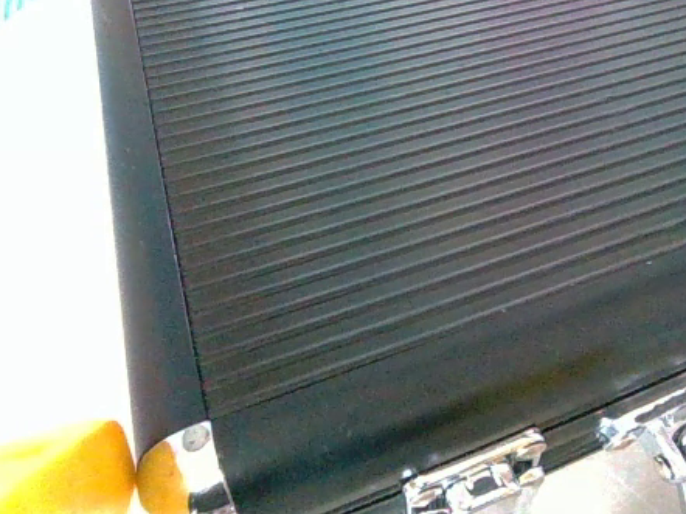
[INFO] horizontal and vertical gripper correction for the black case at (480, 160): Right 1.0 cm and up 2.7 cm.
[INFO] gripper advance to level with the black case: 5.6 cm.
